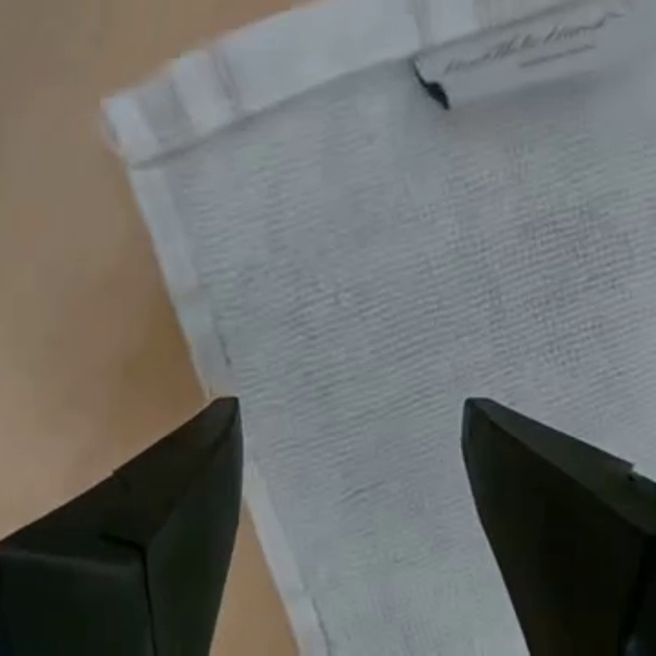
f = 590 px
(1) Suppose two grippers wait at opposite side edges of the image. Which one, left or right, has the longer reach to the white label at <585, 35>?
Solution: Left
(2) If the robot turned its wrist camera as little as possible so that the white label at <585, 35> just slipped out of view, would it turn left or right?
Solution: Left
